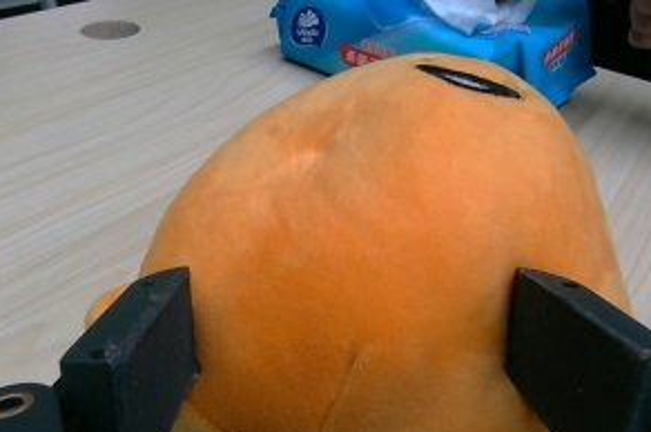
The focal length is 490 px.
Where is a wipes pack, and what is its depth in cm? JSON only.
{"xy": [337, 34], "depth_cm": 34.0}
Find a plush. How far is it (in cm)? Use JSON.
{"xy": [351, 228], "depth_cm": 8.8}
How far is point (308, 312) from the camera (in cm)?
8.8
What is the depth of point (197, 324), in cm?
9.5
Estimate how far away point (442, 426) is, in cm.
8.8
